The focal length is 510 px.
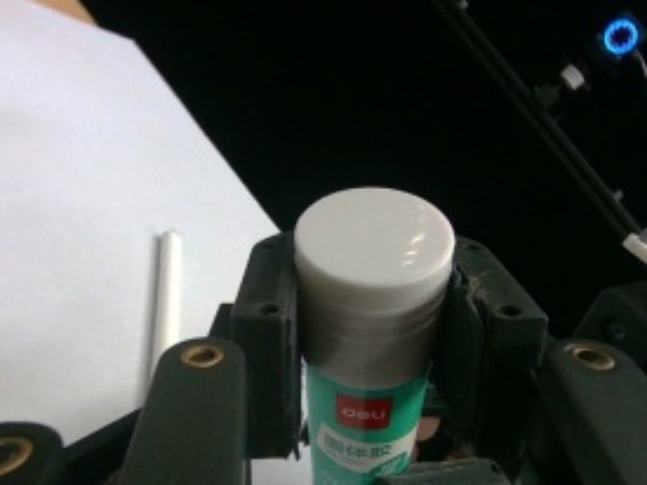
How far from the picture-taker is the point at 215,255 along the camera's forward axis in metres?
0.376

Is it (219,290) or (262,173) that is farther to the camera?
(262,173)

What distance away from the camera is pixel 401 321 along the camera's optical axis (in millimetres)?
86

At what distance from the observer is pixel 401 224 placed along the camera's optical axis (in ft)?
0.306

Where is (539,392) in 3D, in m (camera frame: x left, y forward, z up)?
(-0.030, 0.071, -0.021)

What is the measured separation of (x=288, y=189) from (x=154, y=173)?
70.4 centimetres

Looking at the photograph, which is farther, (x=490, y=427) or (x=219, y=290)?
(x=219, y=290)

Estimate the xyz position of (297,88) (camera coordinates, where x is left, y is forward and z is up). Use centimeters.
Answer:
(5.3, 105.7, 31.5)

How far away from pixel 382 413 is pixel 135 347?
0.188 metres

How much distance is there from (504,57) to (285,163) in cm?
48.3

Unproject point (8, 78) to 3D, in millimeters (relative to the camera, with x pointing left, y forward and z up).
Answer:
(194, 314, 101)

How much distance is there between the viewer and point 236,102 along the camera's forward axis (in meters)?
1.096

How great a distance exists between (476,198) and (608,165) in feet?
0.884

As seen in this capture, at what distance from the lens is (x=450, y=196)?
101.4 cm

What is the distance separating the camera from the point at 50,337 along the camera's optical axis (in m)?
0.215

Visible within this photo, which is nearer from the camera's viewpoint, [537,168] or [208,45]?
[537,168]

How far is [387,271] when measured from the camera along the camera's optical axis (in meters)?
0.083

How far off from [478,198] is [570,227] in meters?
0.180

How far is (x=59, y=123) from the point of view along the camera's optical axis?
0.328 metres

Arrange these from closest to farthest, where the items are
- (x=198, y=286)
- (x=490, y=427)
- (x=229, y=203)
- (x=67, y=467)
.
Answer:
(x=67, y=467) < (x=490, y=427) < (x=198, y=286) < (x=229, y=203)

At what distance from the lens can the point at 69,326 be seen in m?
0.227

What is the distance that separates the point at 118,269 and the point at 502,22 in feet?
3.223

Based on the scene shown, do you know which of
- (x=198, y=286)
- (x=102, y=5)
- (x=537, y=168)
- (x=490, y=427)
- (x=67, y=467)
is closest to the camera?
(x=67, y=467)
